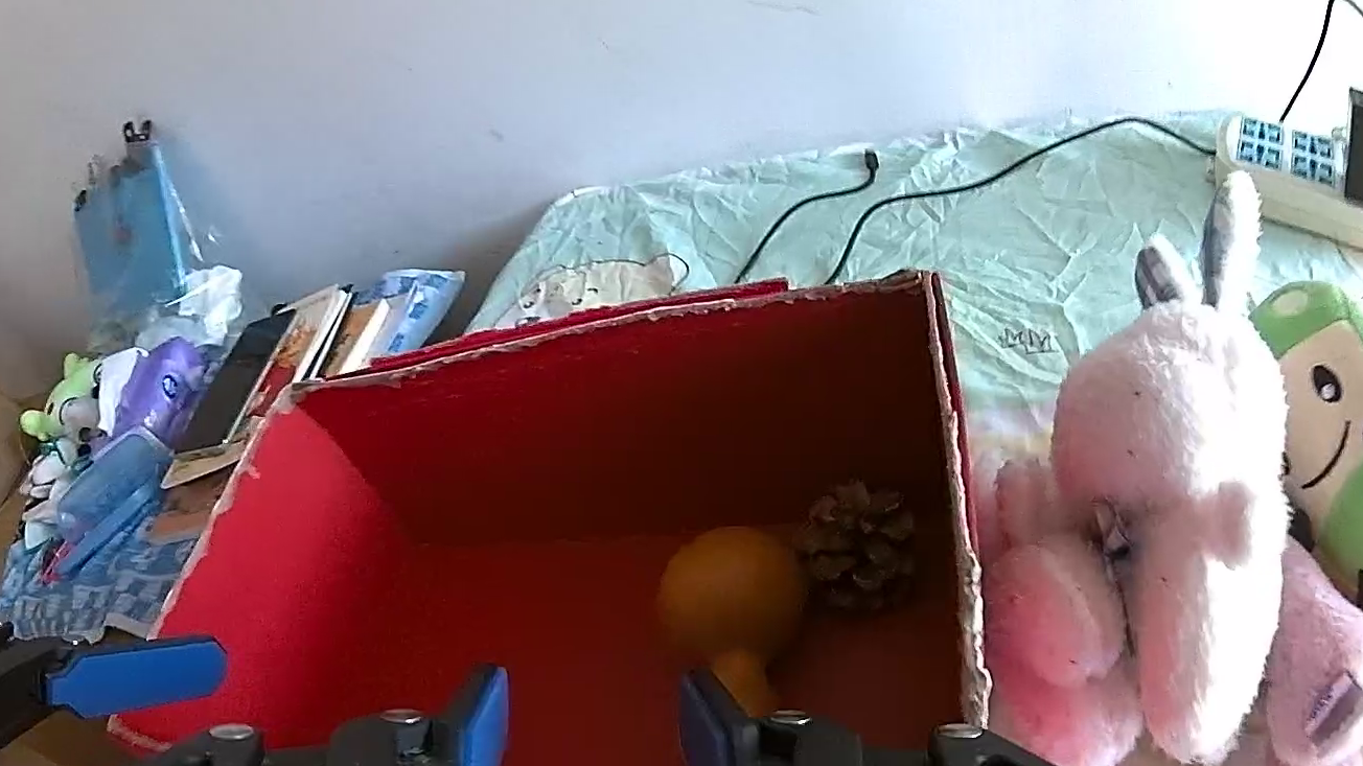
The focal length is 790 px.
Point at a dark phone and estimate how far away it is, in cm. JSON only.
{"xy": [244, 368], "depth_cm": 65.9}
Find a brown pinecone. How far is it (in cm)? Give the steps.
Location: (859, 537)
Edges: (854, 482), (857, 610)
Size in pixels = sqrt((857 - 854)**2 + (610 - 482)**2) = 128 px
True size ~ 5.1 cm
Distance = focal length * true size / size in pixels = 790 * 5.1 / 128 = 31.5 cm
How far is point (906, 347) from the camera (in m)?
0.259
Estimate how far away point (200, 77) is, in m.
0.679
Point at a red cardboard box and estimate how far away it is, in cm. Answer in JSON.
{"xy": [482, 500], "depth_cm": 39.5}
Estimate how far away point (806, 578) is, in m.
0.312
